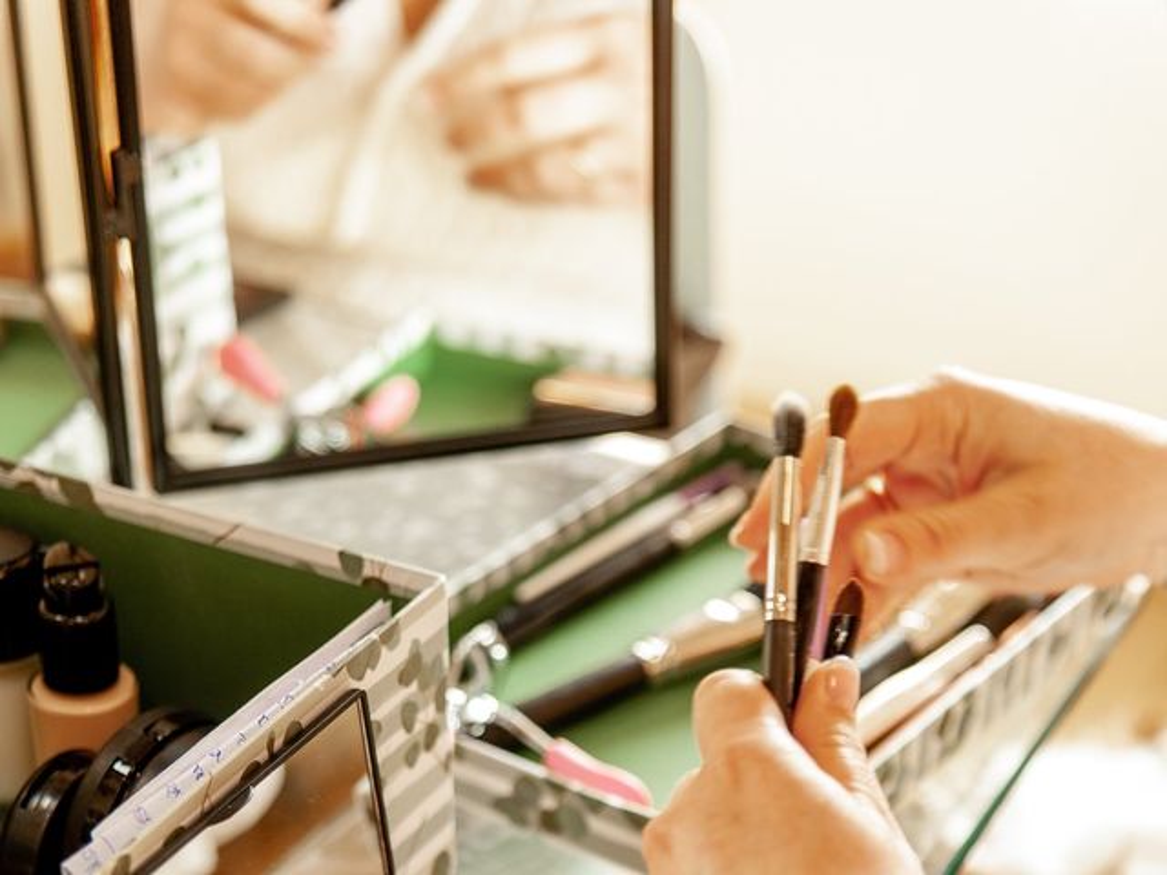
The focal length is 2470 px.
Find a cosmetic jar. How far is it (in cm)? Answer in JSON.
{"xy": [130, 766], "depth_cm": 74.2}
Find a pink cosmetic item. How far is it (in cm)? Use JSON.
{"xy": [551, 748], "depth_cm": 91.1}
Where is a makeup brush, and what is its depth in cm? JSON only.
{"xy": [784, 553], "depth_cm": 78.2}
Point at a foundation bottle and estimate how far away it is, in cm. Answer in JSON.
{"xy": [77, 658], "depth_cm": 79.7}
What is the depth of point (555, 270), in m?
1.109
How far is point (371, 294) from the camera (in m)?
1.078
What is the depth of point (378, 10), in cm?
99.0
